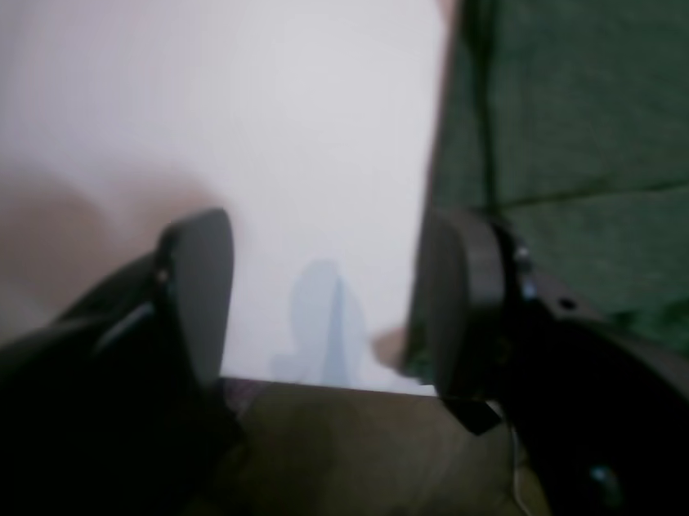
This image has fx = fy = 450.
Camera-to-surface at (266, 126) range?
0.199 meters

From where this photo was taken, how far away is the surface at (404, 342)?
0.205 meters

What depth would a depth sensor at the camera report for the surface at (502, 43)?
0.180 meters

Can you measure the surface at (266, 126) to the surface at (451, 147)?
0.082 meters

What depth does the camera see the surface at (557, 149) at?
0.182 meters

